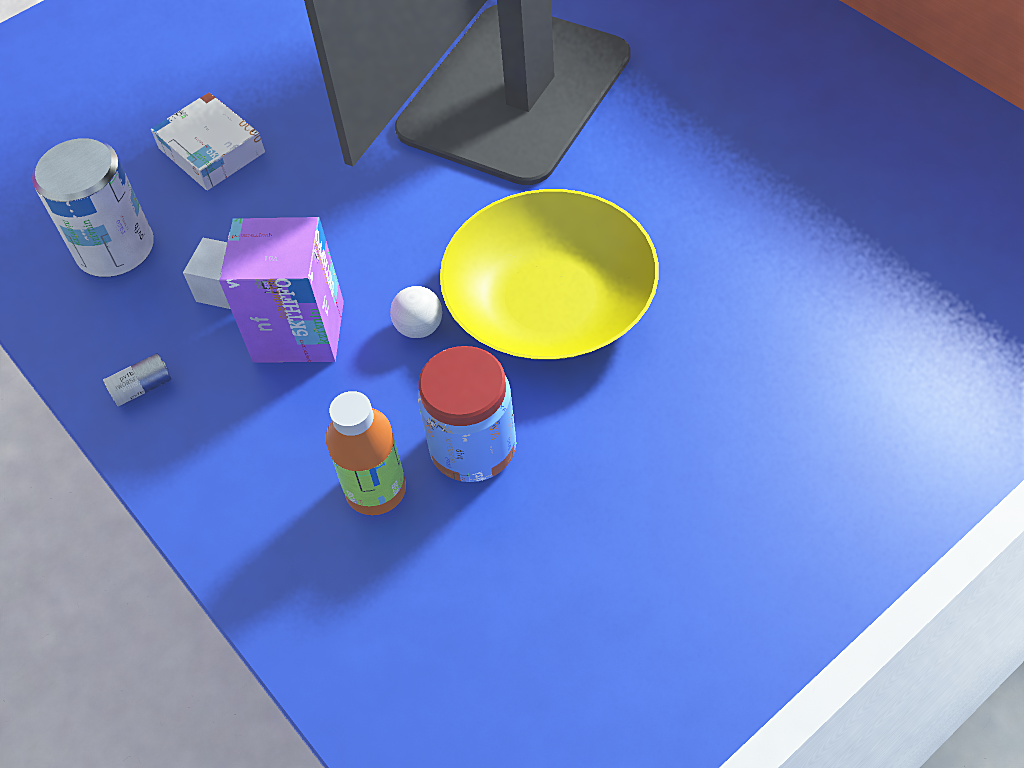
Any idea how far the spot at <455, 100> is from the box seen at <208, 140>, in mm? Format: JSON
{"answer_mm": 243}
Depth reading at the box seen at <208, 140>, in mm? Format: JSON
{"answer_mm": 1173}
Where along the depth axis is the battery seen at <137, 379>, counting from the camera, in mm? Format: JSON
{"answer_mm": 1025}
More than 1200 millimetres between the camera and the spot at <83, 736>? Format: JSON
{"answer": true}
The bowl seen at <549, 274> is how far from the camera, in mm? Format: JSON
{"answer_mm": 1084}
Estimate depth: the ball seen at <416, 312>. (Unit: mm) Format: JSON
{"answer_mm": 1025}
